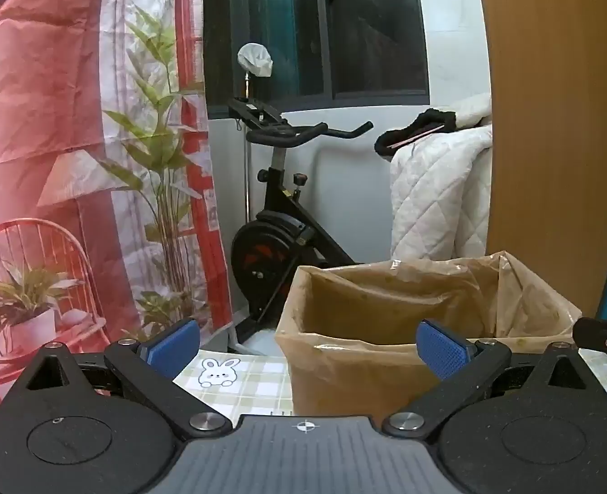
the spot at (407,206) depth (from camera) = 0.9 metres
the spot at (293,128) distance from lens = 1.1 metres
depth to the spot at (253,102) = 1.3 metres
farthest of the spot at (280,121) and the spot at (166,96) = the spot at (280,121)
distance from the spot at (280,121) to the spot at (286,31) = 0.7 metres
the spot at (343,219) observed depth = 1.5 metres
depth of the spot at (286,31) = 1.5 metres
